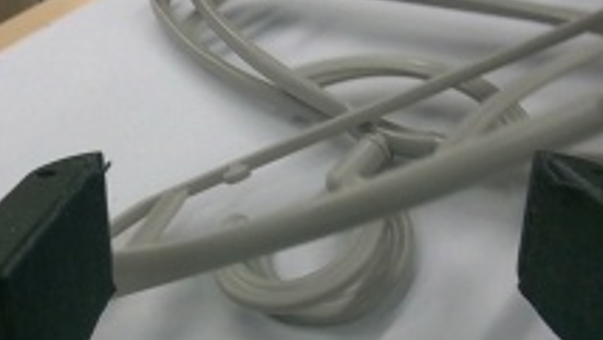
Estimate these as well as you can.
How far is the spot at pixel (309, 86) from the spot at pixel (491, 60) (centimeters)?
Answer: 8.1 centimeters
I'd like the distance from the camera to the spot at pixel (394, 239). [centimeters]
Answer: 22.4 centimeters
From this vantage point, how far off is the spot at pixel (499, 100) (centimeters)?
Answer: 24.0 centimeters
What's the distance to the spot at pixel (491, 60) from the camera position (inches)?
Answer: 10.4 inches
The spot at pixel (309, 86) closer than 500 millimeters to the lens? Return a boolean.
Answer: true
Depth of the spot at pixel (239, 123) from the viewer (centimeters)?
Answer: 30.4 centimeters
